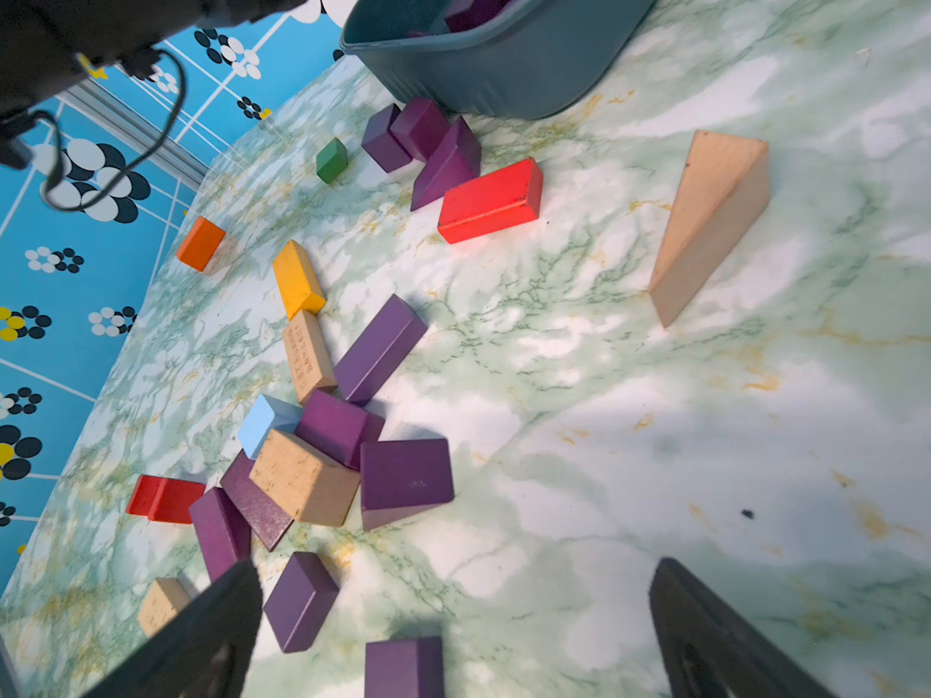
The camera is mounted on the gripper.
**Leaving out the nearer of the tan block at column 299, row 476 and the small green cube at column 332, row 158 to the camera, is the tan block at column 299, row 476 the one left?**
no

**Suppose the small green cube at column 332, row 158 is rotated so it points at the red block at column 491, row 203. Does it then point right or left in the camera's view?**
right

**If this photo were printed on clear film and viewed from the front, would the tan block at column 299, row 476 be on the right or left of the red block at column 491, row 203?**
left

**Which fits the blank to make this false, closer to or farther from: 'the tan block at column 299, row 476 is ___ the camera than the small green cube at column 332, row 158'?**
farther from

